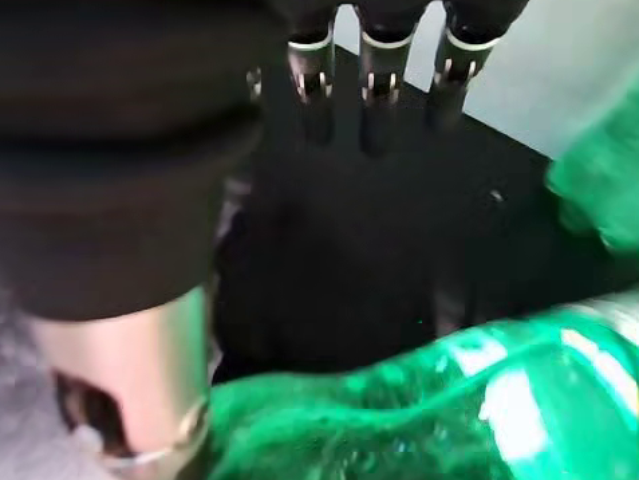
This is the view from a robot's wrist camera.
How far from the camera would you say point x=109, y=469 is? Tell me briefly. Estimated at 3.0in.
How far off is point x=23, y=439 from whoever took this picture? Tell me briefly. Point x=23, y=439 sits about 5.9in away.
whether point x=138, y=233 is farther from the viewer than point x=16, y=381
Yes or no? no
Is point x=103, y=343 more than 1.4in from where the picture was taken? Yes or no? yes
